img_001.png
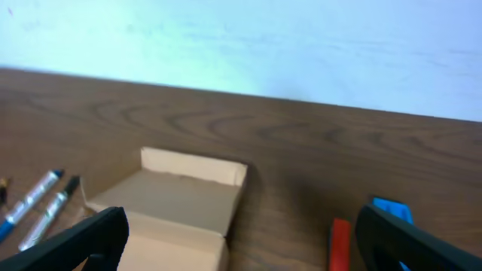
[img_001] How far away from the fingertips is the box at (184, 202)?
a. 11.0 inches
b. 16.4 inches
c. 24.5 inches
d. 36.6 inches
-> a
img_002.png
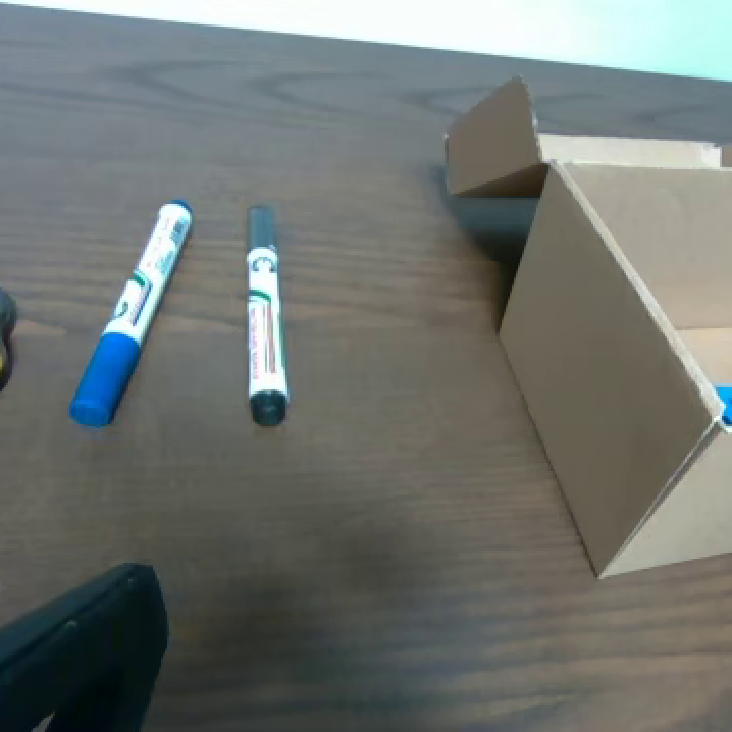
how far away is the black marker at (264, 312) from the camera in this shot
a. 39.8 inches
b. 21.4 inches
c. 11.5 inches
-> c
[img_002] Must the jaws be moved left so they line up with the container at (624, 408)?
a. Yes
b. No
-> b
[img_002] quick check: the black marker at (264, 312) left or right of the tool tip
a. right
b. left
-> b
